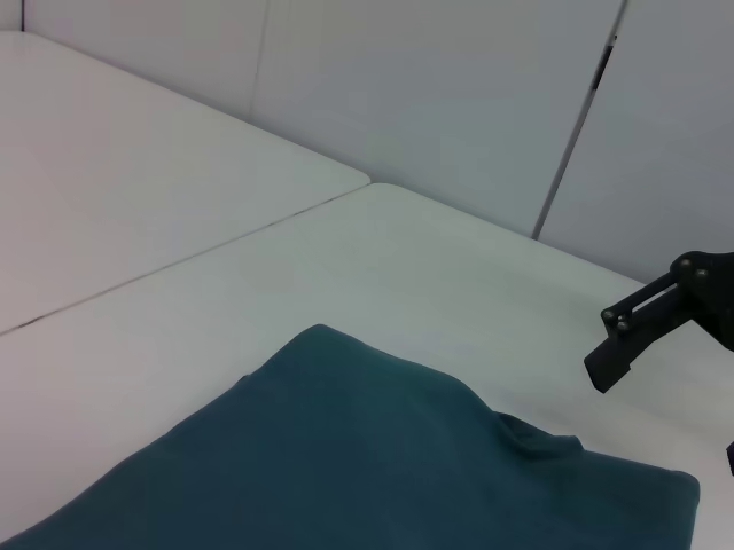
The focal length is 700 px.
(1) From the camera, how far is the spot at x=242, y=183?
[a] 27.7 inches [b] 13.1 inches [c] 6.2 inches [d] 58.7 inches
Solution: [a]
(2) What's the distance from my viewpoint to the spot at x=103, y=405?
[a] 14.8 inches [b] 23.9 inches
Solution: [a]
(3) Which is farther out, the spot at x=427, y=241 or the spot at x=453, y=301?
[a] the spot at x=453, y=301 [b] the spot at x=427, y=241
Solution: [b]
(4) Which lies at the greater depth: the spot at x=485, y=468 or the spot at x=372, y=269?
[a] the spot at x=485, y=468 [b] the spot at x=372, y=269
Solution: [b]
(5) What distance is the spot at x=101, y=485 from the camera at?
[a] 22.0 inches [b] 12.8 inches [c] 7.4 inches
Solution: [b]
